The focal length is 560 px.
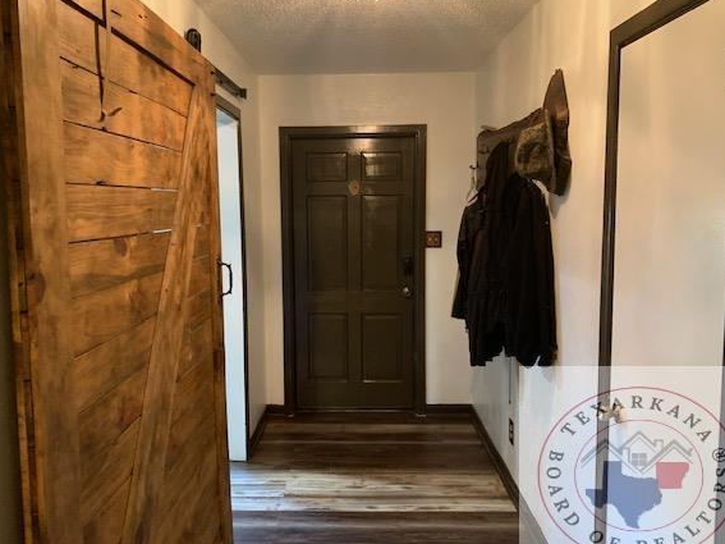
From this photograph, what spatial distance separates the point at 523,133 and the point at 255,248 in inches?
75.4

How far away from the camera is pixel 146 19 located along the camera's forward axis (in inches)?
59.5

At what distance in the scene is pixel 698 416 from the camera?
132 centimetres

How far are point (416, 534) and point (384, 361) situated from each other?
1.53 meters

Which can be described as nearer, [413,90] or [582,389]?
[582,389]

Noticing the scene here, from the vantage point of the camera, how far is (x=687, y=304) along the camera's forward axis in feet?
4.45

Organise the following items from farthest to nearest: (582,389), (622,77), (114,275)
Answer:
(582,389)
(622,77)
(114,275)

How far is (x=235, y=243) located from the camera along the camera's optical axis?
10.2 ft

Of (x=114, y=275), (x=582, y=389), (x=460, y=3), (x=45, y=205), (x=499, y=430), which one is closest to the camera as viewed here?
(x=45, y=205)

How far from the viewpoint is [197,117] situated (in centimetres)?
193

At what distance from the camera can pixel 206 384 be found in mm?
2082

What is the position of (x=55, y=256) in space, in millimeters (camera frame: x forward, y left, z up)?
(1085, 607, 30)

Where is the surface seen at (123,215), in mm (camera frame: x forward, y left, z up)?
(1400, 608, 143)

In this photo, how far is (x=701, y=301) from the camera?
51.1 inches

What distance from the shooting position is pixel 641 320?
158 cm

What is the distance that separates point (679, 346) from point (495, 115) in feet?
6.83

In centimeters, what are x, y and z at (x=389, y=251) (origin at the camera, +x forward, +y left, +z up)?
(383, -18, 14)

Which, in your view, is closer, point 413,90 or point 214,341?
point 214,341

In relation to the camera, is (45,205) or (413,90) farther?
(413,90)

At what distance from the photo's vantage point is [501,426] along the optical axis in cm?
314

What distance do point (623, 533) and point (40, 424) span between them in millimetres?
1586

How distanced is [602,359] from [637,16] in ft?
3.35

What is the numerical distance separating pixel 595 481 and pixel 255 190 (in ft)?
8.29
